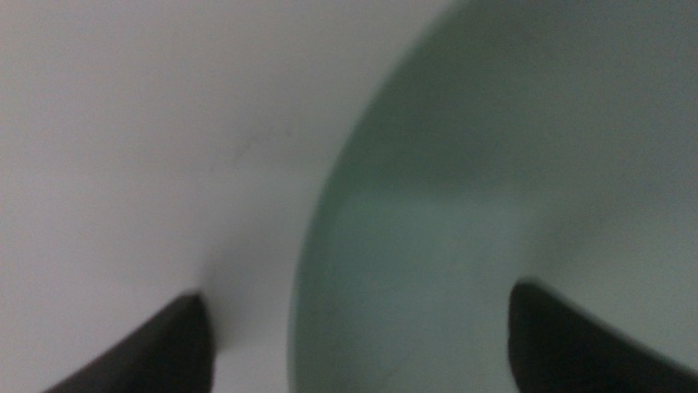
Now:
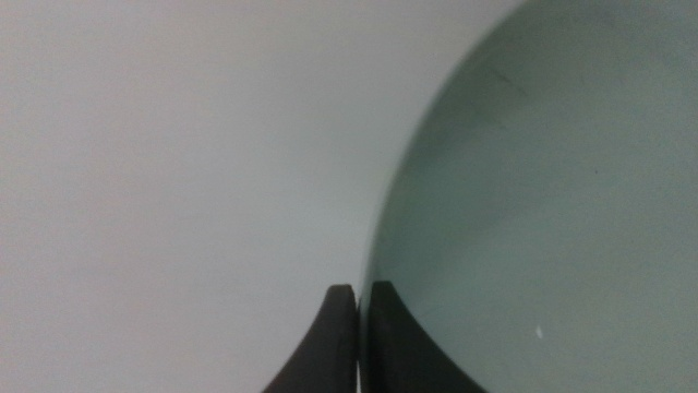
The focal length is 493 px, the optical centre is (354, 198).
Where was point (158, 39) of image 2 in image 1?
out of view
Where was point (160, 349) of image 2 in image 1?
out of view
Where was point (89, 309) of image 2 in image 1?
out of view
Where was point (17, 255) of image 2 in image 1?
out of view
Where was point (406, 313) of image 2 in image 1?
on the gripper
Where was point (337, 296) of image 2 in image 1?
on the gripper
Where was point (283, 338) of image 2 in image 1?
out of view
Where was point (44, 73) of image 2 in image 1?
out of view
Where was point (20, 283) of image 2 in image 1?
out of view
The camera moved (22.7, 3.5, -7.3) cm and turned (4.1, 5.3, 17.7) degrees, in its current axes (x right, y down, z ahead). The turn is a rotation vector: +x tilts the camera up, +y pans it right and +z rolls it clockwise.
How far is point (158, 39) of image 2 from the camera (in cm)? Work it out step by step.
In image 1: out of view, so can't triangulate
Depth ~ 22.2 cm
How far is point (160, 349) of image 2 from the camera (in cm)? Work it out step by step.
In image 1: out of view, so can't triangulate
Depth ~ 21.5 cm
